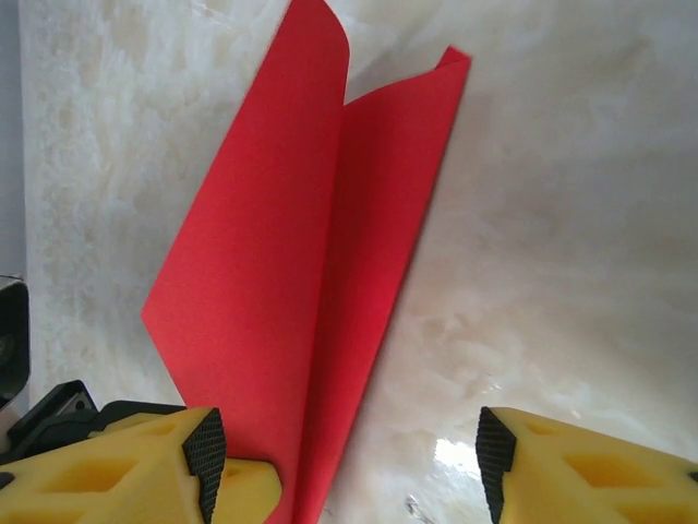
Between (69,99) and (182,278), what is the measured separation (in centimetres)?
42.7

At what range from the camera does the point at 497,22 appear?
0.417 feet

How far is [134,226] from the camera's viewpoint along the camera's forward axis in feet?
1.065

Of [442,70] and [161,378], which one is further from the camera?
[161,378]

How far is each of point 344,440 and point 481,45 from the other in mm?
148

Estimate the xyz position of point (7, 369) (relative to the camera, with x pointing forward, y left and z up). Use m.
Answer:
(0.142, 0.115, -0.034)

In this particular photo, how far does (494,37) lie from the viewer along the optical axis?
0.128 m

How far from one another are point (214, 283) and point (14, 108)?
2.342 ft

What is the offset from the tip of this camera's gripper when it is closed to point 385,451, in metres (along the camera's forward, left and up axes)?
(0.070, -0.013, -0.035)

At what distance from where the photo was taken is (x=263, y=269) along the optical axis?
0.126m

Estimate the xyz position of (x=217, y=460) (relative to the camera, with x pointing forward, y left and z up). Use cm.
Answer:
(9.1, 2.8, -4.1)

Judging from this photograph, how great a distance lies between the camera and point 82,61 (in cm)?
40.1

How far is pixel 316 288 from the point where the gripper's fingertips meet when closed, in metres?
0.053

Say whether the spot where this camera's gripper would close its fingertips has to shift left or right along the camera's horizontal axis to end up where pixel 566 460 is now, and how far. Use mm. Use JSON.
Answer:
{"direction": "right", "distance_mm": 35}

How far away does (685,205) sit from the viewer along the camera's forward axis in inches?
3.87

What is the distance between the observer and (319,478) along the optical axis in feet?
0.564

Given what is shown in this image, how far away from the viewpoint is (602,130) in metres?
0.109

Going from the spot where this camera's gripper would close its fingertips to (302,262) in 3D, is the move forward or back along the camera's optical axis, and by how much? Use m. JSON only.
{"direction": "forward", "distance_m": 0.037}

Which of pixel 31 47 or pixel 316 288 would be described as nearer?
pixel 316 288

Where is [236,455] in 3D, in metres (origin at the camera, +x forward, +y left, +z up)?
(0.147, 0.039, -0.065)

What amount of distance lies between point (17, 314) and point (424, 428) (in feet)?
0.471

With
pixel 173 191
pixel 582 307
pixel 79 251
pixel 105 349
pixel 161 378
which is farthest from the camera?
pixel 79 251

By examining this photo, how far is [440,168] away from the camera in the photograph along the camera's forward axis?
5.61 inches

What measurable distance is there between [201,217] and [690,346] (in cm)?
12.6

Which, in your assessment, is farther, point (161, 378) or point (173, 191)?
point (161, 378)

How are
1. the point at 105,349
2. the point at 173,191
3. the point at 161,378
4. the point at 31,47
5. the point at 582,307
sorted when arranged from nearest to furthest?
the point at 582,307
the point at 173,191
the point at 161,378
the point at 105,349
the point at 31,47

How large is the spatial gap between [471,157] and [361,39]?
0.069 meters
